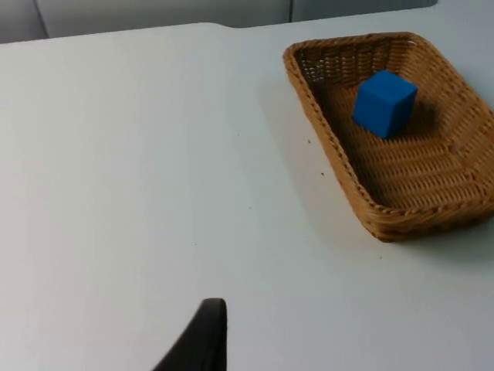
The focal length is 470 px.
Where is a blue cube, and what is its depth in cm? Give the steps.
Position in the image: (384, 103)
Endpoints: (370, 130), (397, 76)
Size in pixels = sqrt((397 - 370)**2 + (130 - 76)**2) = 60 px
Physical size ~ 6.9 cm
Distance = focal length * physical size / size in pixels = 470 * 6.9 / 60 = 54.0 cm
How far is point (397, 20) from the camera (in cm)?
78.0
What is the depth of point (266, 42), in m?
0.727
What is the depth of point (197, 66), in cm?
68.1
